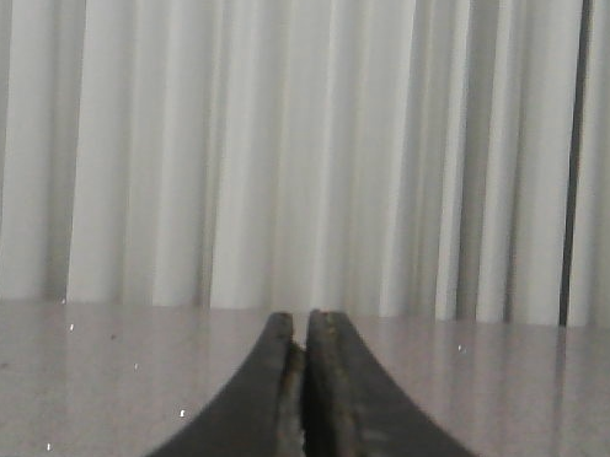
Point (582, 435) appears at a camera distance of 24.5 inches.
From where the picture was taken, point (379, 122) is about 45.7 inches away.
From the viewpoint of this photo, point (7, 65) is 46.2 inches away.
